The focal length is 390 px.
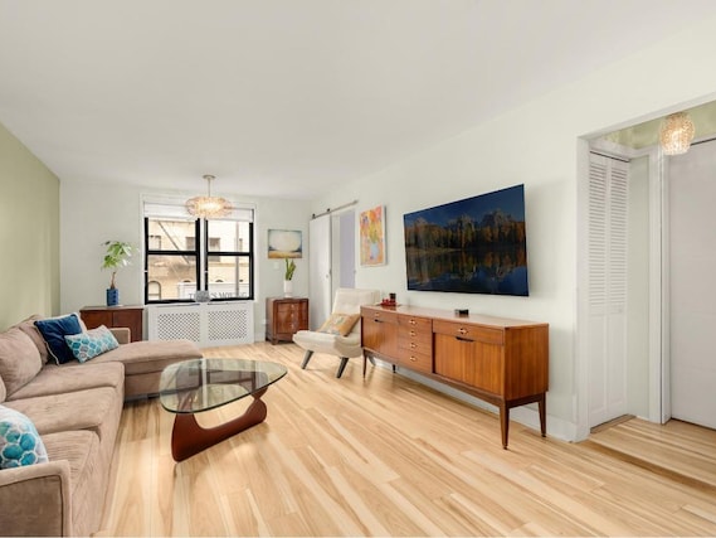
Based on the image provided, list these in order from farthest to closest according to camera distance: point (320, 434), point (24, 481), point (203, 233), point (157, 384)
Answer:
point (203, 233), point (157, 384), point (320, 434), point (24, 481)

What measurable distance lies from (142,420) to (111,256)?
2928 mm

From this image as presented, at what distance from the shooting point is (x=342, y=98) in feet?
9.12

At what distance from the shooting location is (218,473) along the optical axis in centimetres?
215

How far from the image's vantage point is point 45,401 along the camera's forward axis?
2126 millimetres

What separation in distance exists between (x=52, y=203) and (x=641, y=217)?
6.08 m

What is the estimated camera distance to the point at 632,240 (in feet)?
10.4

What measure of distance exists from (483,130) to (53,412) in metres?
3.56

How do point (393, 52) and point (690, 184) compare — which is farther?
point (690, 184)

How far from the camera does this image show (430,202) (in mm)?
3901

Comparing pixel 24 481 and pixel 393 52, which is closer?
pixel 24 481

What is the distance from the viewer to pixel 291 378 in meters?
4.06

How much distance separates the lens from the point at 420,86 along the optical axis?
2.63m

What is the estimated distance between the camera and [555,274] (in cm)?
277

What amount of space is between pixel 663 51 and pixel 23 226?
16.5ft

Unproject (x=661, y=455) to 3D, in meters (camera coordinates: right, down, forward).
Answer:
(1.87, 1.15, 2.49)

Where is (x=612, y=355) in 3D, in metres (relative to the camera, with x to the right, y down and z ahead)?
(1.93, 0.66, 3.05)

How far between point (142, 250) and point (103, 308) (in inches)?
41.5

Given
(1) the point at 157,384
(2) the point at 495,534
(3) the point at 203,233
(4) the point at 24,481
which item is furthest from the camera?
(3) the point at 203,233

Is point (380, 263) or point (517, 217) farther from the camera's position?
point (380, 263)

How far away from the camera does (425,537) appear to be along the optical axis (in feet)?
5.45

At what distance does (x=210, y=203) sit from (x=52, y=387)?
2.68 m

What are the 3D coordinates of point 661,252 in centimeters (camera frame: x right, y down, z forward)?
(230, -12, 306)
